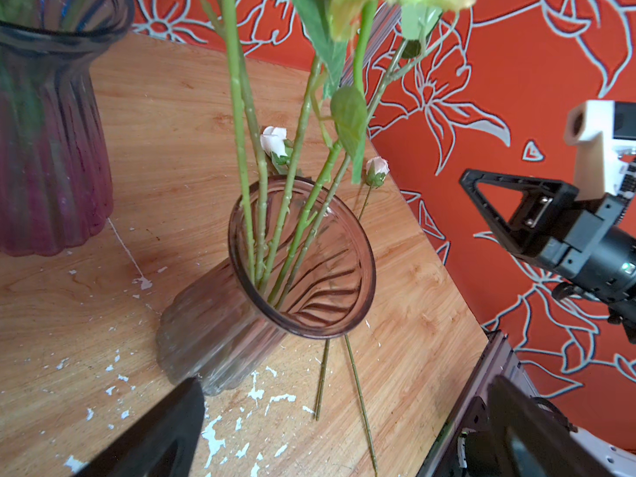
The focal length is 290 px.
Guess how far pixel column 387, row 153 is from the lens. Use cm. Somewhere near 77.7 centimeters.
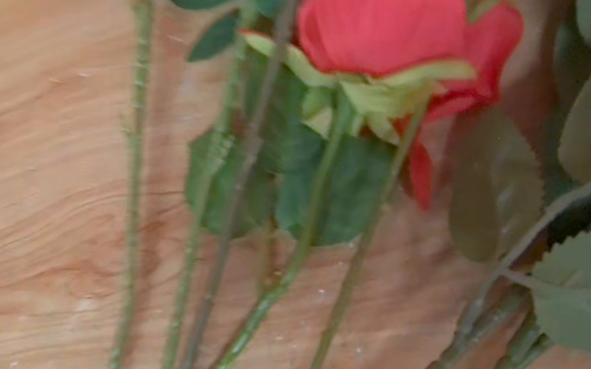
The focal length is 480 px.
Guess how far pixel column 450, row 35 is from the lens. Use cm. Somewhere near 16.0 centimeters.
